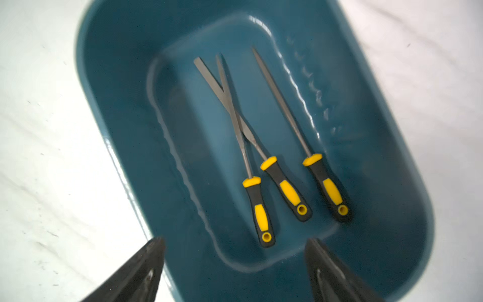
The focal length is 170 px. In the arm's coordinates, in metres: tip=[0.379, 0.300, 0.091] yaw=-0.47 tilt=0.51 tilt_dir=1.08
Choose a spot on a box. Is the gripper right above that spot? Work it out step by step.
Box: pixel (117, 131)
Spot straight below the gripper: (236, 211)
Gap right in the image ≈ -0.081 m
Gap up in the image ≈ 0.063 m
Image right, in the arm's axes = (cos(yaw), sin(yaw)) = (cos(-0.47), sin(-0.47)) = (0.892, -0.453)
Image up, in the arm's axes = (-sin(yaw), cos(yaw)) = (0.453, 0.892)
Move = gap right × image right + gap up × image up = -0.081 × (0.892, -0.453) + 0.063 × (0.453, 0.892) = (-0.044, 0.093) m
Target = tip + move = (0.379, 0.300) + (-0.044, 0.093) = (0.335, 0.393) m
Length of the move = √((-0.044)² + 0.093²) = 0.103 m
Lined up (within 0.02 m)? 0.103 ≥ 0.02, so no
